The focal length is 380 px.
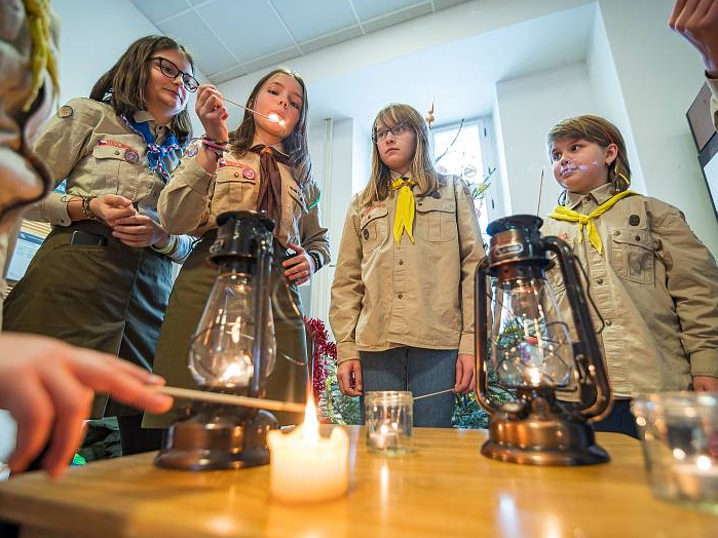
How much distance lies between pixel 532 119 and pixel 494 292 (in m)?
2.65

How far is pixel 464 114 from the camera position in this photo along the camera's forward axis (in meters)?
3.44

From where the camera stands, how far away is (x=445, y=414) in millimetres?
1064

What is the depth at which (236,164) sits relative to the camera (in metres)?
1.03

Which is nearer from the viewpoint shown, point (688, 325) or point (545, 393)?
point (545, 393)

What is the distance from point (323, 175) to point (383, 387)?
2670mm

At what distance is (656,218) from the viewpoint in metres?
1.13

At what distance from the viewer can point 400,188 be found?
1.36 metres

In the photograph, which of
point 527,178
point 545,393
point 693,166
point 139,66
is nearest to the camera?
point 545,393

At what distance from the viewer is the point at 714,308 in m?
0.98

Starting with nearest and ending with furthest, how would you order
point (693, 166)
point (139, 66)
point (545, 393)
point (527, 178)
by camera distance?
point (545, 393)
point (139, 66)
point (693, 166)
point (527, 178)

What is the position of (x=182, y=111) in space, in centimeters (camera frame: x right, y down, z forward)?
(-59, -52, 129)

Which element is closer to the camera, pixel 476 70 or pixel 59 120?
pixel 59 120

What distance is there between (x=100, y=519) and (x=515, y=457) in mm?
414

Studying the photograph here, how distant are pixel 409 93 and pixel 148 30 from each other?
6.75 feet

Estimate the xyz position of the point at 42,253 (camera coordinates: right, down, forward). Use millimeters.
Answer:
(-784, -40, 972)

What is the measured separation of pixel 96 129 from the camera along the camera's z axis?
107 cm

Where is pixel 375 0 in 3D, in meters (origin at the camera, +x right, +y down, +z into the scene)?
(0.12, -1.96, 2.81)

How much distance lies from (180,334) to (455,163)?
2.96m

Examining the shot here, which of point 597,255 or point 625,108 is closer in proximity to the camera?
point 597,255

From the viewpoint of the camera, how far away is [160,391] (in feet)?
1.07

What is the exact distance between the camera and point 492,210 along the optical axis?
3.08 metres

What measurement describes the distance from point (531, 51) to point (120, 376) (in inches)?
131
